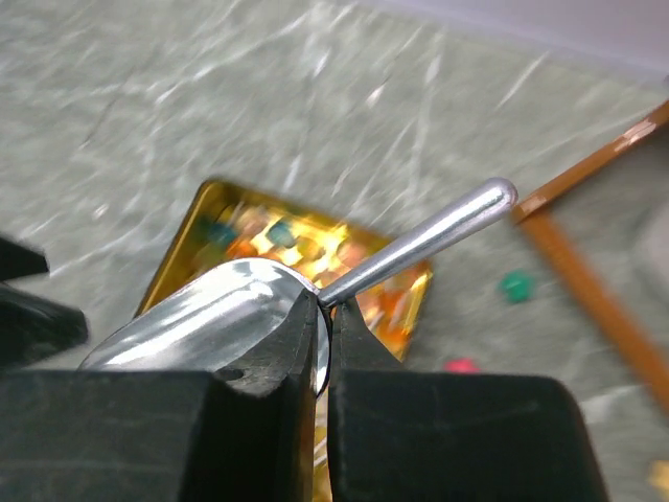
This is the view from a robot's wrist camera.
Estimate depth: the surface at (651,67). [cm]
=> 34.7 centimetres
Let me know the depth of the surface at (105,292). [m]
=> 0.321 metres
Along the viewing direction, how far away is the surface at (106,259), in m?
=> 0.328 metres
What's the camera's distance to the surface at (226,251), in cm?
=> 31.3 centimetres
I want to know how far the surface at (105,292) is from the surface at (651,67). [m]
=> 0.490 metres
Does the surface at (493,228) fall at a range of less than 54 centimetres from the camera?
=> yep
